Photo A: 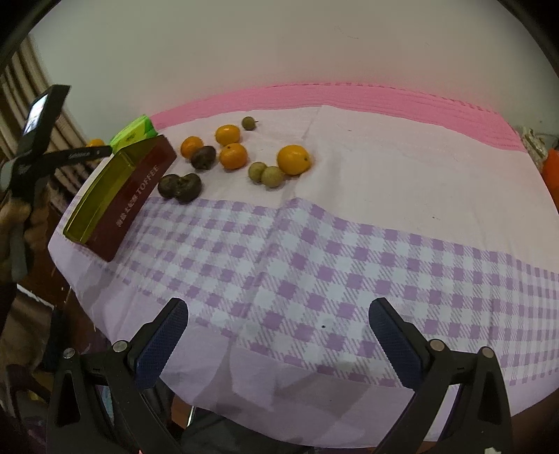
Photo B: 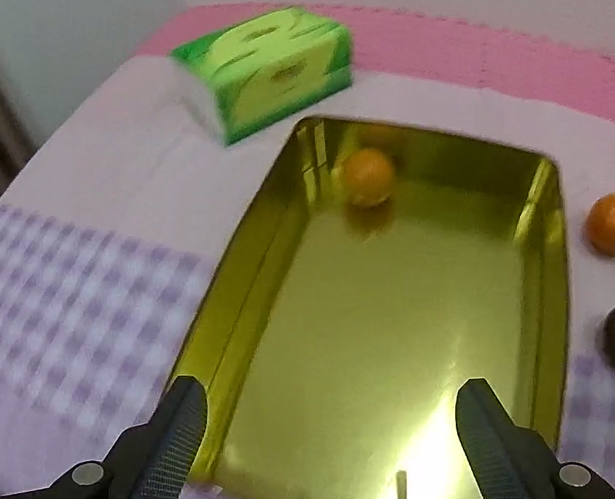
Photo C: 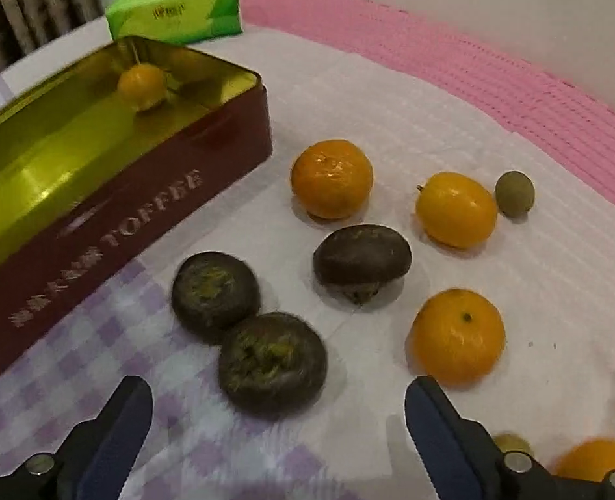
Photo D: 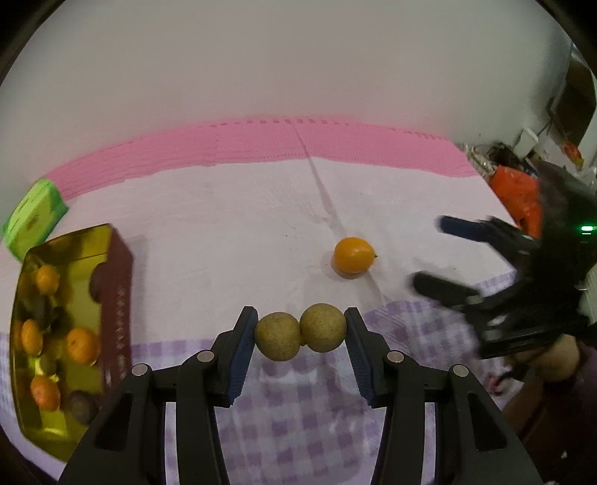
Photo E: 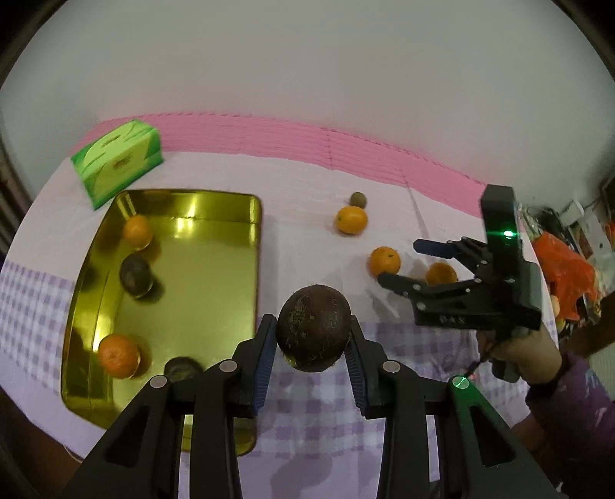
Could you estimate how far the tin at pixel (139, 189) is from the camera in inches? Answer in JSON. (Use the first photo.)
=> {"answer_in": 11.0}
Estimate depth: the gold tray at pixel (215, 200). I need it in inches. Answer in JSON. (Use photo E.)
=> {"answer_in": 9.1}
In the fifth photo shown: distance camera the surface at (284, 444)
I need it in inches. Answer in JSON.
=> {"answer_in": 6.3}
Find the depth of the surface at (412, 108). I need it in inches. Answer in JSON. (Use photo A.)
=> {"answer_in": 11.5}
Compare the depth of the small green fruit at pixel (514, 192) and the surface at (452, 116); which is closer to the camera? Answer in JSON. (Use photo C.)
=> {"answer": "small green fruit at pixel (514, 192)"}
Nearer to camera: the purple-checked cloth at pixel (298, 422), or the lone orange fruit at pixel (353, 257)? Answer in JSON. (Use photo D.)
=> {"answer": "purple-checked cloth"}
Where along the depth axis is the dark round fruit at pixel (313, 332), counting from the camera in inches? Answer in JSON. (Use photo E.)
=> {"answer_in": 3.8}
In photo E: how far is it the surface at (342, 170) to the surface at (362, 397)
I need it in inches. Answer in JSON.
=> {"answer_in": 14.2}
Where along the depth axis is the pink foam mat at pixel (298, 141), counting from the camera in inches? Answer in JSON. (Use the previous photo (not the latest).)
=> {"answer_in": 14.4}
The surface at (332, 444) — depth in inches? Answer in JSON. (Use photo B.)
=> {"answer_in": 8.5}
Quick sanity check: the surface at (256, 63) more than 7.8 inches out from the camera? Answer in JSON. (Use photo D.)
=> {"answer": true}
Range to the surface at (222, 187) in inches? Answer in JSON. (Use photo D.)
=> {"answer_in": 11.0}
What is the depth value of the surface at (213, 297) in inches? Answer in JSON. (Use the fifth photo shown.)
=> {"answer_in": 8.5}
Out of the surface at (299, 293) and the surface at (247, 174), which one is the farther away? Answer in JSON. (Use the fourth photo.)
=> {"answer": "surface at (247, 174)"}
